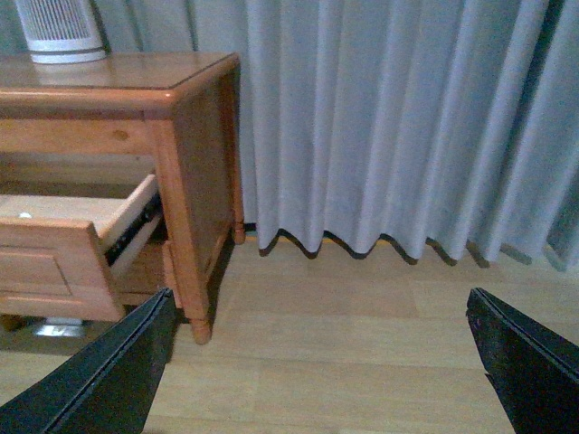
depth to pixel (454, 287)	36 inches
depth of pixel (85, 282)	16 inches
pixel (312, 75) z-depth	30 inches
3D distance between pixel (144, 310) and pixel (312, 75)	30 inches
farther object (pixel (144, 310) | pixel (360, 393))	Pixel (360, 393)
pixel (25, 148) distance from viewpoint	20 inches
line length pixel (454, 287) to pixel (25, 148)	37 inches
